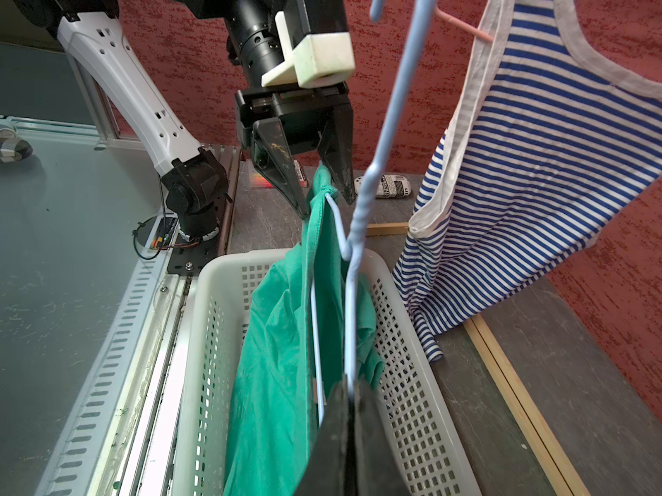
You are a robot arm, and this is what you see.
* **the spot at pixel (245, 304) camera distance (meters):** 0.43
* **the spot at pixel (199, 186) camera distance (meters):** 0.44
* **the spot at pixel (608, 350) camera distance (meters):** 0.52
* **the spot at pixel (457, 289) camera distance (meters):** 0.44
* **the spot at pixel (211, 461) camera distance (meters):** 0.29
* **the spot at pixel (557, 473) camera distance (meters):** 0.36
